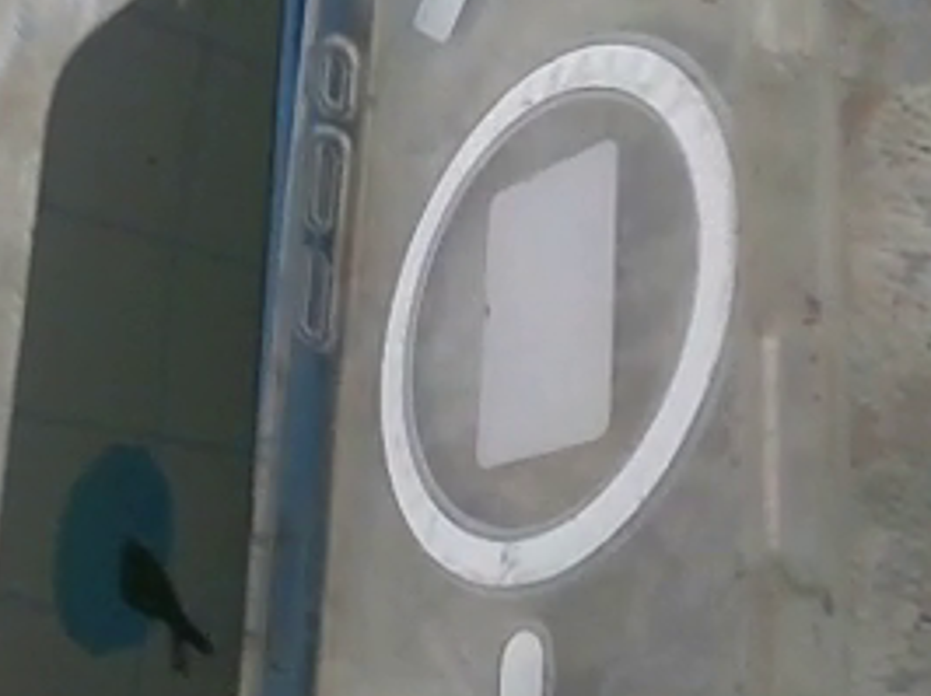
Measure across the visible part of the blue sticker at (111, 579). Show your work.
Actual span: about 2.7 cm
Edges: (103, 653), (126, 445)
Span in pixels = sqrt((126 - 103)^2 + (653 - 445)^2) = 209 px
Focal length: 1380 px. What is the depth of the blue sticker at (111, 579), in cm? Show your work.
Depth = focal length * actual span / span in pixels = 1380 * 2.7 / 209 = 17.8 cm
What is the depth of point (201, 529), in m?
0.16
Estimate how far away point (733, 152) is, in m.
0.13
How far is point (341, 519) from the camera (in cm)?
15.8
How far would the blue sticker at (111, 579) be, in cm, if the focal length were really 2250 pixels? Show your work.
Depth = focal length * actual span / span in pixels = 2250 * 2.7 / 209 = 29.1 cm
